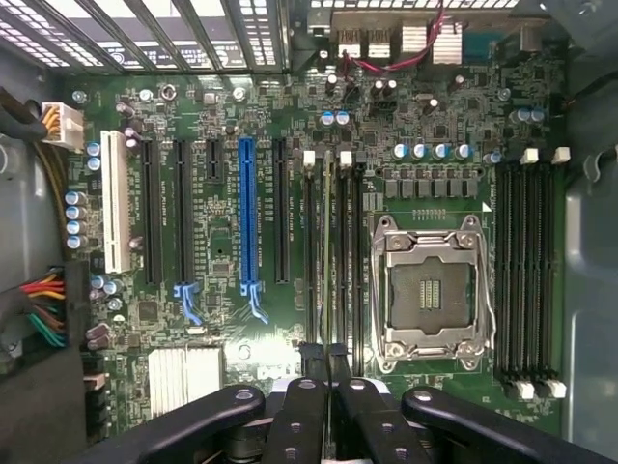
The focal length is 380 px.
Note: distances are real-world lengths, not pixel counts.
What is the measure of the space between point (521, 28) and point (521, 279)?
0.504 feet

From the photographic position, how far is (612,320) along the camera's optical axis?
21.7 centimetres

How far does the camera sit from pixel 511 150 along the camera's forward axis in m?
0.236

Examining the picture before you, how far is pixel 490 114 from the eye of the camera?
9.70 inches

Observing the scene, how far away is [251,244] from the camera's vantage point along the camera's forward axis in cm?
24.1

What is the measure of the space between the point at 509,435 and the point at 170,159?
0.227m

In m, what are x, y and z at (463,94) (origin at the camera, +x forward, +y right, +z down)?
(0.246, 0.101, -0.092)

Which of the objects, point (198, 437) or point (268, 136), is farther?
point (268, 136)

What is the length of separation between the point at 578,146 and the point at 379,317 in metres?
0.167

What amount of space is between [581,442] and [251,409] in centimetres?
25.7

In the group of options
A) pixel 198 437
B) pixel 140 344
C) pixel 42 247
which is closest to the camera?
pixel 198 437

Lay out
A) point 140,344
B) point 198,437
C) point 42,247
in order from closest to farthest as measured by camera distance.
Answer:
point 198,437, point 42,247, point 140,344

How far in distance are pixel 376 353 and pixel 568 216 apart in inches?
6.17

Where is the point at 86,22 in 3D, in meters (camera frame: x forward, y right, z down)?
(0.178, -0.105, -0.101)

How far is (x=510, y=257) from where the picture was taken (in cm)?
25.0

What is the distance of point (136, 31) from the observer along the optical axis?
0.615 ft

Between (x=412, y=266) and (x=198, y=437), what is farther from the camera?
(x=412, y=266)

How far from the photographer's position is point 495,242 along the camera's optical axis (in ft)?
0.819

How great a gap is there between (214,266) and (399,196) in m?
0.127

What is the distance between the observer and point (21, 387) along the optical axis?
0.579ft

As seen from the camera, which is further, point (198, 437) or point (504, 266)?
point (504, 266)

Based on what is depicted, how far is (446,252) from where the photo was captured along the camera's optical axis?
0.242m

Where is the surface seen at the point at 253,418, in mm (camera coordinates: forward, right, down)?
(95, -14, 46)
